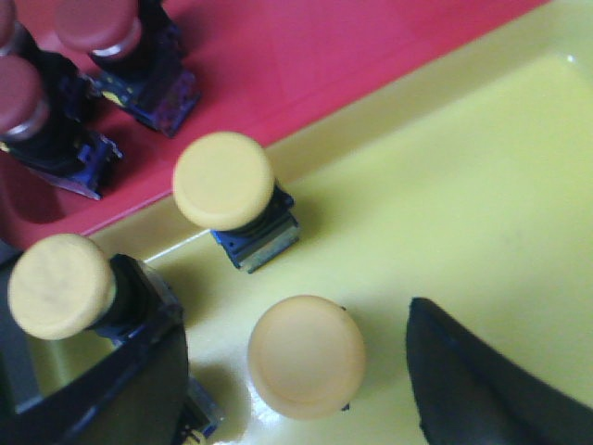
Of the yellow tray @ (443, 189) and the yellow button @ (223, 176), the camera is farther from the yellow tray.
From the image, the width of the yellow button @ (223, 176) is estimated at 0.04 m.
